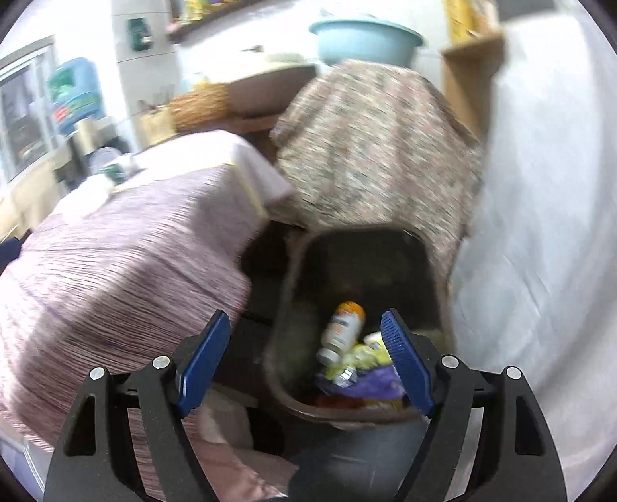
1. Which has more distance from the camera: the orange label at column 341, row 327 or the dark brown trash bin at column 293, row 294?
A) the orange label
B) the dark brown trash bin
A)
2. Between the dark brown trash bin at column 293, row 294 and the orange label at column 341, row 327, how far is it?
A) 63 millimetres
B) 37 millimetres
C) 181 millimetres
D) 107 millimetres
C)
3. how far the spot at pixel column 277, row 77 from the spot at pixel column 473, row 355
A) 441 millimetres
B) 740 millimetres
B)
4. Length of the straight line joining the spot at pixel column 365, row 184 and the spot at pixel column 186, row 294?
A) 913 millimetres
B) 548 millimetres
B)
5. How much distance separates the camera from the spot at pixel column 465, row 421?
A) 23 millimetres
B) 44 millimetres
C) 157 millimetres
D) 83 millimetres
B)
